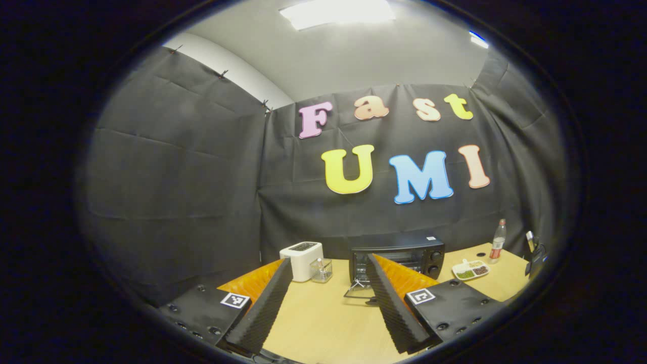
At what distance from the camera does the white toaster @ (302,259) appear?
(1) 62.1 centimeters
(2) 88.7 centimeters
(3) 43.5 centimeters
1

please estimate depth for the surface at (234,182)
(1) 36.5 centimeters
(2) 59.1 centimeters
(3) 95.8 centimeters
3

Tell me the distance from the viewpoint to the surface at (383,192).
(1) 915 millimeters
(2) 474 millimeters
1

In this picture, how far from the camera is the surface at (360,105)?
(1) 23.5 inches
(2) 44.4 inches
2

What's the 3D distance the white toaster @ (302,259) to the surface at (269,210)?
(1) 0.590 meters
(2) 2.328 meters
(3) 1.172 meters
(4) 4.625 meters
1

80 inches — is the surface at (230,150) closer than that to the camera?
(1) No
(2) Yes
2

